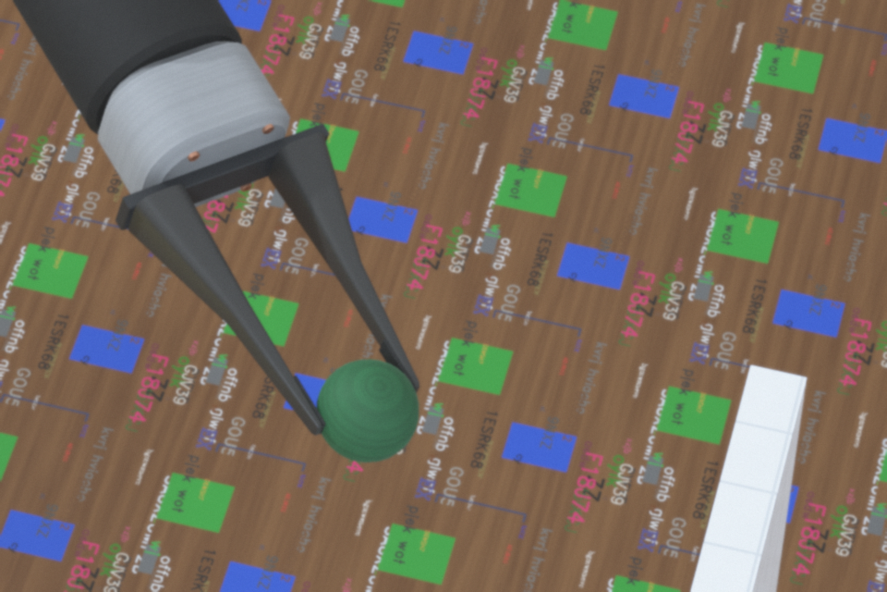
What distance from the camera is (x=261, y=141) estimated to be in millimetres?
1479

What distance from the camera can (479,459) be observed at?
2.607 m

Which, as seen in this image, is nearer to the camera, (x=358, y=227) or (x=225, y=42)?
(x=225, y=42)

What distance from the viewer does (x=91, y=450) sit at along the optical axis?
2612 mm

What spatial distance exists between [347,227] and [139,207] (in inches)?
3.28

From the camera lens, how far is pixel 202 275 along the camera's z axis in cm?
144.6

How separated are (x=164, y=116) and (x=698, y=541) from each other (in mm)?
1173

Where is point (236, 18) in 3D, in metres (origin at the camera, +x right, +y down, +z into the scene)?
(-0.156, -0.209, 2.826)

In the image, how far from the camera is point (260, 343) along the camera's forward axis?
4.721 feet

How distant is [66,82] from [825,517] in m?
1.188

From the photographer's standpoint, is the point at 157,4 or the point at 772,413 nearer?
the point at 772,413

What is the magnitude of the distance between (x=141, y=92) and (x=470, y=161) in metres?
1.296

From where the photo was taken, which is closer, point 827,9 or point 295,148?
point 295,148

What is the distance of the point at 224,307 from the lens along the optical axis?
1.445 m

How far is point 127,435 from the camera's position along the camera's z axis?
2.619 m

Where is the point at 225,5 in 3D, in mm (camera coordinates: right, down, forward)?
(-165, -220, 2833)

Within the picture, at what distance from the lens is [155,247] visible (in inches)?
57.44
